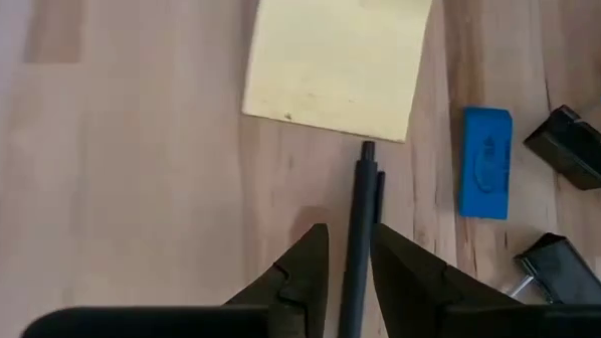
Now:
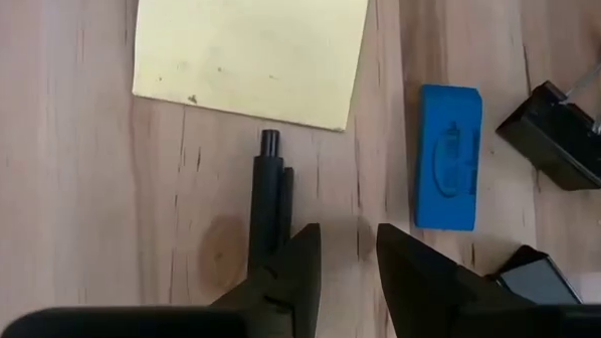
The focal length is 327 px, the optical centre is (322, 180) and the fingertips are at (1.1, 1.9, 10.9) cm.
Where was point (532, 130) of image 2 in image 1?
[552, 142]
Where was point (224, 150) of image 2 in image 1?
[311, 157]
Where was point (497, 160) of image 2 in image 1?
[525, 165]
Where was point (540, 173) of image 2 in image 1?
[559, 176]
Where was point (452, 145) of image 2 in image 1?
[489, 153]
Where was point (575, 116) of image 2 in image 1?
[587, 131]
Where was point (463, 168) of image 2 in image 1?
[498, 171]
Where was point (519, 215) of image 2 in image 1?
[543, 208]
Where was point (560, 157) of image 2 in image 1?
[575, 163]
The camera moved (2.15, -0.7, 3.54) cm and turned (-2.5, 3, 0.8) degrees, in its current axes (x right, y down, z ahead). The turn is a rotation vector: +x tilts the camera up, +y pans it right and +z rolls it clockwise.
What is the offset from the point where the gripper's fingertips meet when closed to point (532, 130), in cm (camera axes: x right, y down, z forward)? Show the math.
Match in image 1: (552, 142)
Lens distortion: small
Without the rotation = (552, 142) rotated by (2.5, -3, -0.8) degrees = (528, 126)
Shift in x = 528 − 532 = -4 px, too small to triangulate
Depth ≈ 10.4 cm
Right of the camera = (x − centre x) × depth / focal length = (532 − 322) × 10.4 / 327 = 6.7 cm
Down from the camera = (y − centre y) × depth / focal length = (130 − 180) × 10.4 / 327 = -1.6 cm
Offset = (right, down, depth) − fingertips = (6.7, -1.6, 10.4) − (1.1, 1.9, 10.9) = (5.6, -3.5, -0.5) cm
Between the fingers? no
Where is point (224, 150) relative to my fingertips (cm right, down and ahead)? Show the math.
Match in image 1: (311, 157)
Lens distortion: small
Without the rotation = (311, 157) rotated by (2.5, -3, -0.8) degrees = (293, 143)
Shift in x = 293 − 224 = 69 px
Pixels from centre = 293 − 322 = -29 px
Depth = (focal length × move right − pixels from centre × move ahead) / shift = (327 × 2.15 − (-29) × 3.54) / 69 = (703.05 − (-102.66)) / 69 = 805.71 / 69 = 11.7 cm
Right of the camera = (x − centre x) × depth / focal length = (224 − 322) × 11.7 / 327 = -3.5 cm
Down from the camera = (y − centre y) × depth / focal length = (150 − 180) × 11.7 / 327 = -1.1 cm
Offset = (right, down, depth) − fingertips = (-3.5, -1.1, 11.7) − (1.1, 1.9, 10.9) = (-4.6, -3.0, 0.8) cm
Between the fingers? no
